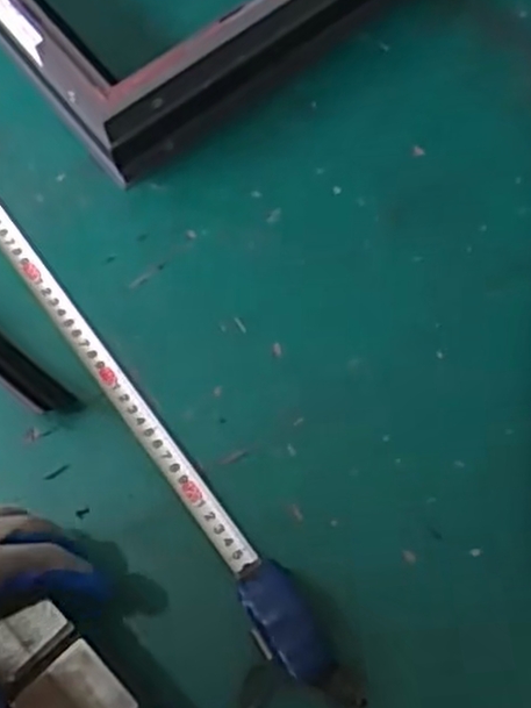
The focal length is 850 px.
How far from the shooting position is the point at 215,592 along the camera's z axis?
52.5 cm

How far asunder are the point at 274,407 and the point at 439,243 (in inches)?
6.53

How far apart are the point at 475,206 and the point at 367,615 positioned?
0.29 meters

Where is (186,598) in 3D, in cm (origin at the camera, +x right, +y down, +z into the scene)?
(-4.9, 15.2, 52.7)

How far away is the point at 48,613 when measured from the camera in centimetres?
45.6

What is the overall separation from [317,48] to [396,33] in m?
0.07

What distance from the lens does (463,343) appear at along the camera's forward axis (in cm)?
57.7

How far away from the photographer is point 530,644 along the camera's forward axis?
49.8cm

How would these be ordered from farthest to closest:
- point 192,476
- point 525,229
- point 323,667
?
point 525,229 → point 192,476 → point 323,667

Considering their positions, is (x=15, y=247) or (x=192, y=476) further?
(x=15, y=247)

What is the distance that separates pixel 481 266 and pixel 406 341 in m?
0.08

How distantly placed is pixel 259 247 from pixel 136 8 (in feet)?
0.80

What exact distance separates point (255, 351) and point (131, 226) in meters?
0.13

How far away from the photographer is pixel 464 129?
2.083ft

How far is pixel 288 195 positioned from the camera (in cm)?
62.3

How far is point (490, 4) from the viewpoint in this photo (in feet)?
2.20

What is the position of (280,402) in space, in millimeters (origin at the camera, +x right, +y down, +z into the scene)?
(10, 33, 569)

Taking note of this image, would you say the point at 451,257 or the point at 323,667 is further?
the point at 451,257

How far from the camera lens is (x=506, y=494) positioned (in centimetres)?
53.8

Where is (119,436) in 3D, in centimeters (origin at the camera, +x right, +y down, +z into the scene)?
(-9.7, 5.5, 56.6)

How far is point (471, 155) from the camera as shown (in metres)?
0.63

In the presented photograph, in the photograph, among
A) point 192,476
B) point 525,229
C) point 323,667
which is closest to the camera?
point 323,667

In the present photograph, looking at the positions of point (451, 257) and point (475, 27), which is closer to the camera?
point (451, 257)
